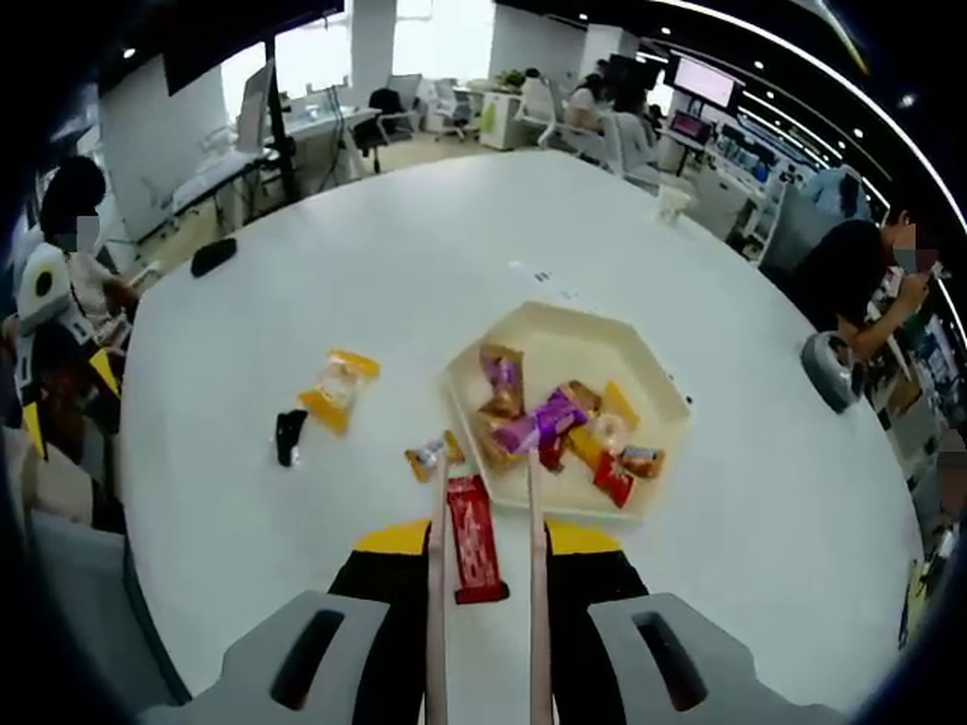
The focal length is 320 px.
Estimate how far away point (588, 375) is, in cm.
29.7
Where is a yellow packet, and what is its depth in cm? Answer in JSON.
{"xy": [348, 370], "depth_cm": 26.6}
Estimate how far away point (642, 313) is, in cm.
37.1
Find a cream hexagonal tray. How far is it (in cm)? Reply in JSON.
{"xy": [565, 346], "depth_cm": 31.5}
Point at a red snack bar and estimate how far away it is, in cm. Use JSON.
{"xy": [469, 502], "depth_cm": 21.2}
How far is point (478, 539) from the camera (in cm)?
19.6
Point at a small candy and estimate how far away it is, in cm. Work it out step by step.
Position in the image: (425, 459)
Edges: (412, 468), (458, 445)
Apparent span = √((458 - 412)² + (468 - 445)²) = 51 px
Actual span ≈ 4.0 cm
Distance from the camera = focal length × actual span / apparent span = 320 × 4.0 / 51 = 25.1 cm
